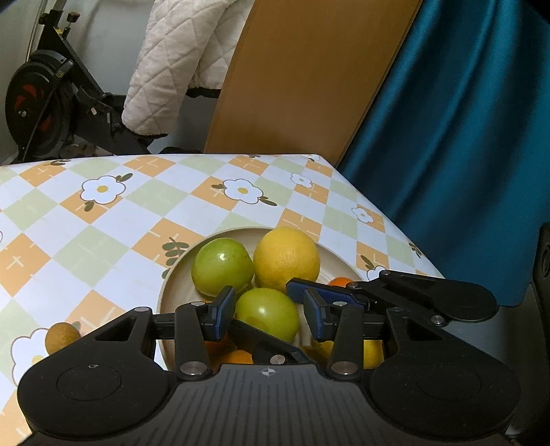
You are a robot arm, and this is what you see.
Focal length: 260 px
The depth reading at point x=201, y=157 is 36.9 cm.
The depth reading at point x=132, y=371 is 5.3 cm.
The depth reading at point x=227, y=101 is 48.5 cm.
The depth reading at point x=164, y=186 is 29.1 cm.
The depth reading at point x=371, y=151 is 53.6 cm.
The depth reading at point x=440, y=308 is 11.3 cm.
